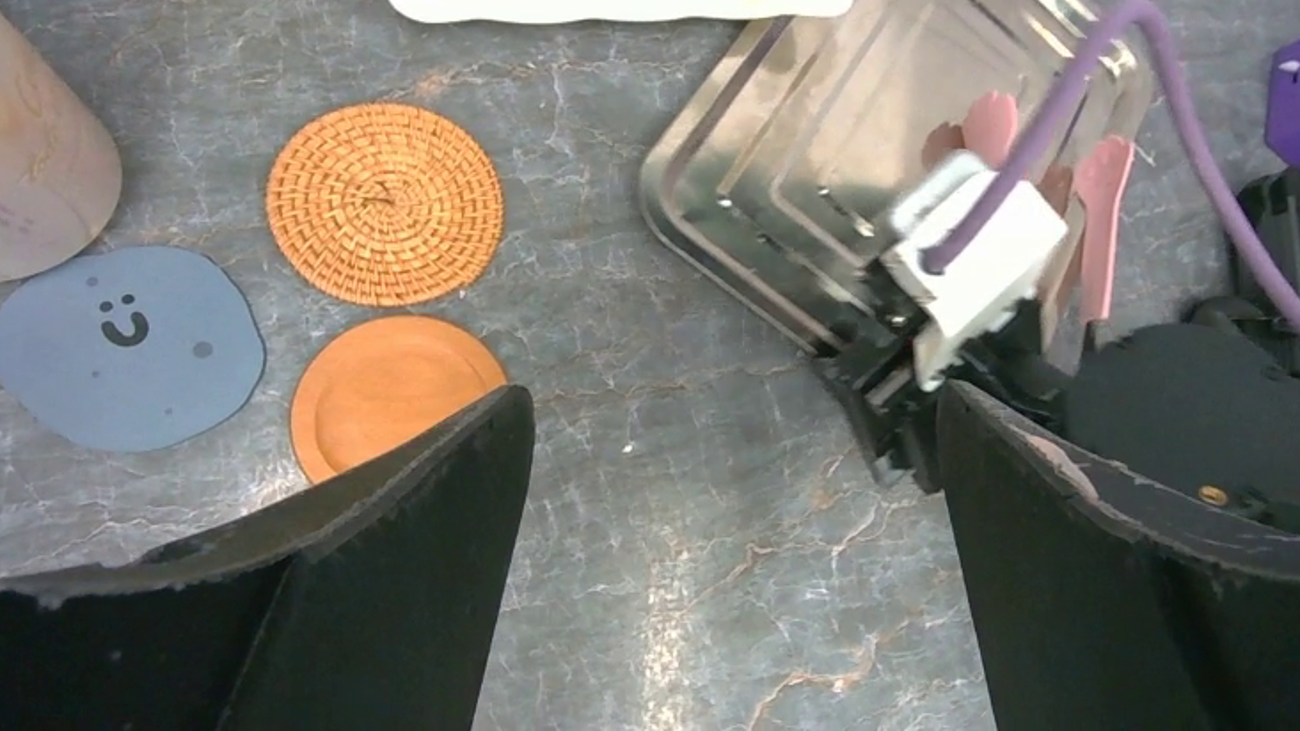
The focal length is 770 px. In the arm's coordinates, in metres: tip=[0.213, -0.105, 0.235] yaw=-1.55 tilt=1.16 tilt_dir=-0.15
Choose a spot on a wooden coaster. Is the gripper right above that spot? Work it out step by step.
Wooden coaster: at (382, 194)
Where the gripper would land: (554, 460)
Gap right in the image ≈ -0.085 m
Gap up in the image ≈ 0.117 m
Image right, in the arm's axes = (cos(yaw), sin(yaw)) = (cos(-1.55), sin(-1.55)) = (0.021, -1.000)
Image up, in the arm's axes = (-sin(yaw), cos(yaw)) = (1.000, 0.021)
Move = gap right * image right + gap up * image up = -0.085 * (0.021, -1.000) + 0.117 * (1.000, 0.021) = (0.115, 0.087) m
Target = tip + move = (0.213, -0.105) + (0.115, 0.087) = (0.328, -0.018) m
Length of the move = sqrt(0.115^2 + 0.087^2) = 0.144 m
Lined up (within 0.02 m)? 0.144 >= 0.02, so no
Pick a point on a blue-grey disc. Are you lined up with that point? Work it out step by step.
Blue-grey disc: at (125, 348)
Where the gripper would land: (554, 460)
Gap right in the image ≈ -0.172 m
Gap up in the image ≈ 0.042 m
Image right, in the arm's axes = (cos(yaw), sin(yaw)) = (cos(-1.55), sin(-1.55)) = (0.021, -1.000)
Image up, in the arm's axes = (-sin(yaw), cos(yaw)) = (1.000, 0.021)
Move = gap right * image right + gap up * image up = -0.172 * (0.021, -1.000) + 0.042 * (1.000, 0.021) = (0.038, 0.173) m
Target = tip + move = (0.213, -0.105) + (0.038, 0.173) = (0.251, 0.068) m
Length of the move = sqrt(0.038^2 + 0.173^2) = 0.177 m
Lined up (within 0.02 m)? 0.177 >= 0.02, so no
